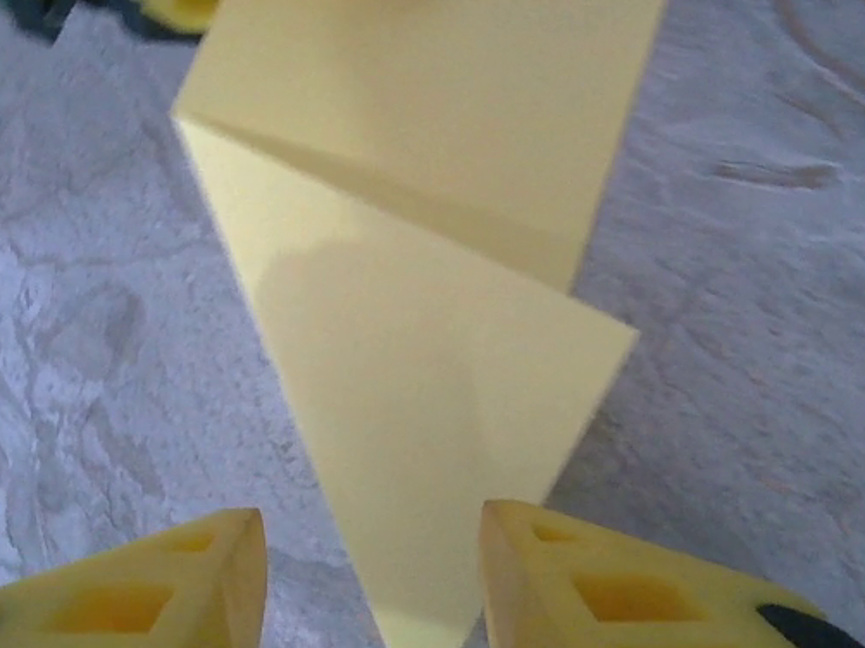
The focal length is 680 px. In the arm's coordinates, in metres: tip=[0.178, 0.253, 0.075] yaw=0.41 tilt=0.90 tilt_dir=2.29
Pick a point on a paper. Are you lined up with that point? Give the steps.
Paper: at (404, 140)
Spot straight below the gripper: (440, 543)
Error right in the image ~ 0.002 m
Error up in the image ~ 0.077 m
Image right, in the arm's axes = (cos(yaw), sin(yaw)) = (cos(0.41), sin(0.41)) = (0.917, 0.399)
Image up, in the arm's axes = (-sin(yaw), cos(yaw)) = (-0.399, 0.917)
Move = error right * image right + error up * image up = 0.002 * (0.917, 0.399) + 0.077 * (-0.399, 0.917) = (-0.029, 0.071) m
New position = tip + move = (0.178, 0.253) + (-0.029, 0.071) = (0.149, 0.324) m
Distance to move = sqrt((-0.029)**2 + 0.071**2) = 0.077 m
Lined up (within 0.02 m)? 0.077 >= 0.02, so no
